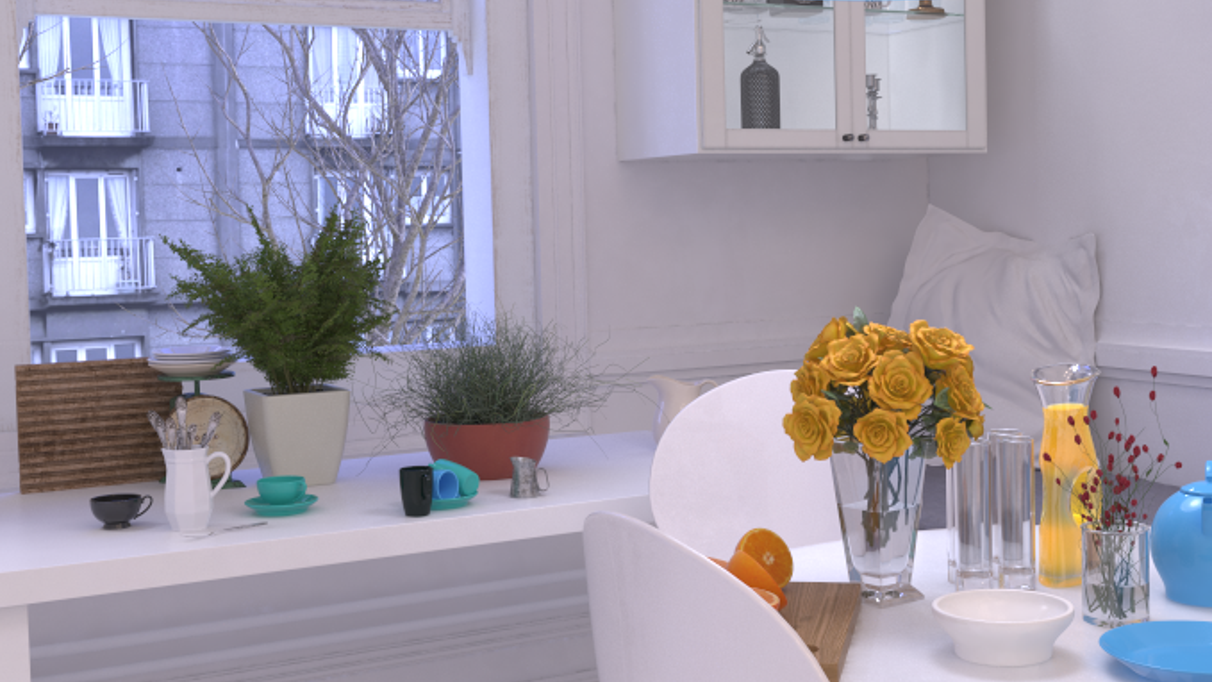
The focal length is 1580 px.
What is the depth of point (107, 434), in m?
2.96
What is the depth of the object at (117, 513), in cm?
254.8
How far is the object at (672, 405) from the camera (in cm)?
325.0
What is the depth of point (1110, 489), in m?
1.71
